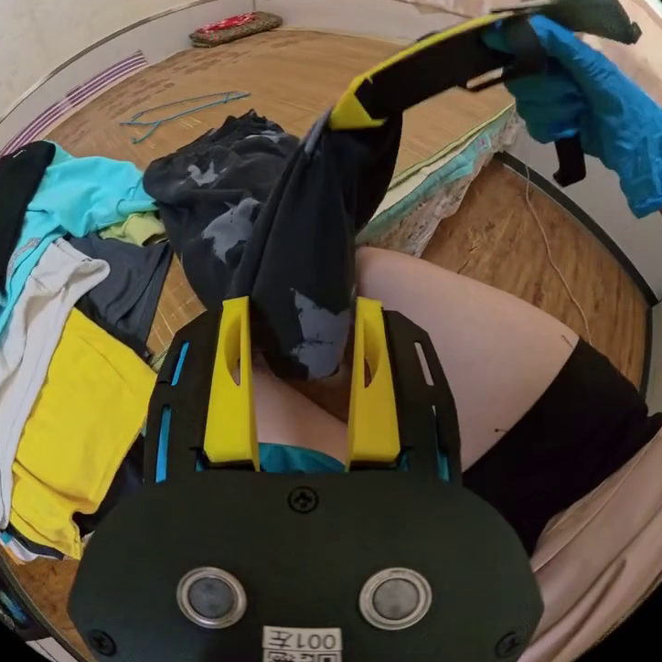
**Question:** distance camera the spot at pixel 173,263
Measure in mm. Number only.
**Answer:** 269

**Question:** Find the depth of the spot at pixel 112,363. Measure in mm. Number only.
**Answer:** 211

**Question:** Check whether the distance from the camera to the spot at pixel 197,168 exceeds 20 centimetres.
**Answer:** Yes

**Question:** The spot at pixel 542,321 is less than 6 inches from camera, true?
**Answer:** No

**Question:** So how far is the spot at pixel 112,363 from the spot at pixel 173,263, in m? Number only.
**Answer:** 0.138

